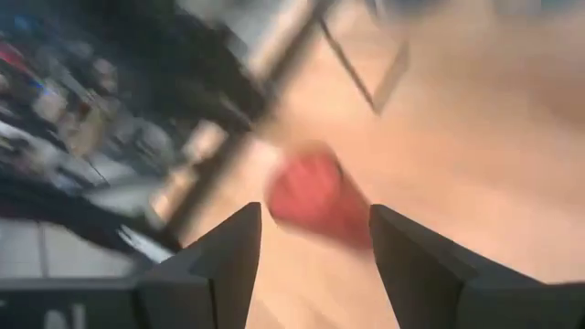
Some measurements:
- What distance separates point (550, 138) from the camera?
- 33.5 cm
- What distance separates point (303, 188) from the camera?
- 29.4 cm
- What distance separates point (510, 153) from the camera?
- 35.2 cm
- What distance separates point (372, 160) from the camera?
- 46.6 cm
